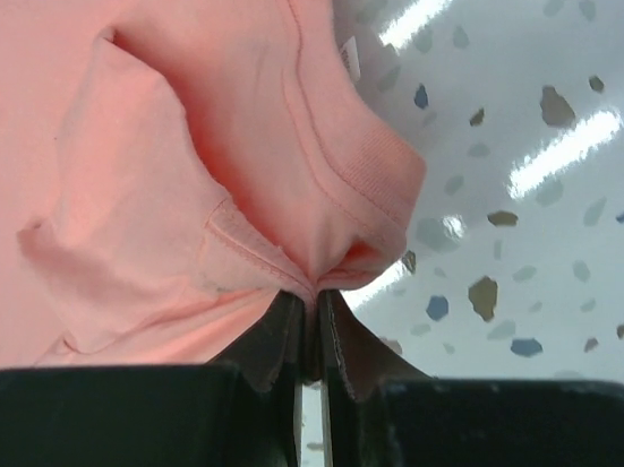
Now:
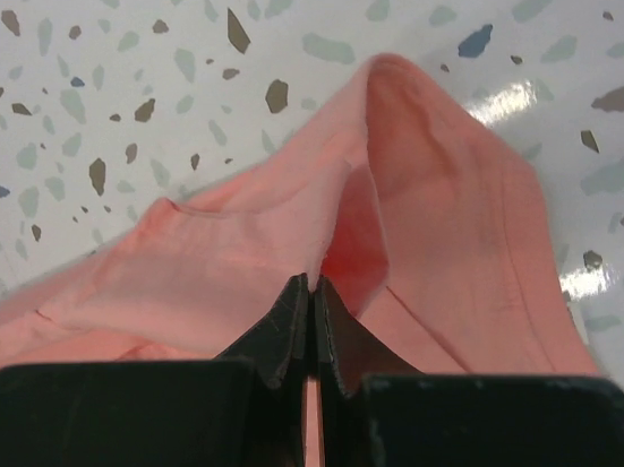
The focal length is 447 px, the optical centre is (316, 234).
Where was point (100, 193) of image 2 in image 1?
out of view
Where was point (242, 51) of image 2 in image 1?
out of view
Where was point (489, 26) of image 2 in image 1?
out of view
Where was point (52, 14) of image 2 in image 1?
out of view
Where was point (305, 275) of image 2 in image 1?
moved
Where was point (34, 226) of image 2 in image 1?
out of view
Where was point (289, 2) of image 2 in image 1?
out of view
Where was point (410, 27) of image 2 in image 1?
out of view
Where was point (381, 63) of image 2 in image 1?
out of view
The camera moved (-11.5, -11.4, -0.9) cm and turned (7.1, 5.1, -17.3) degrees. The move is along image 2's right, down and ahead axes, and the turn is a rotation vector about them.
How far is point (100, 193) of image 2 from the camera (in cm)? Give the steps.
Match in image 1: out of view, so can't triangulate
Estimated depth ≈ 30.5 cm
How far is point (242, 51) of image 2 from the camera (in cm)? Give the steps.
Match in image 1: out of view, so can't triangulate
Estimated depth ≈ 26.0 cm
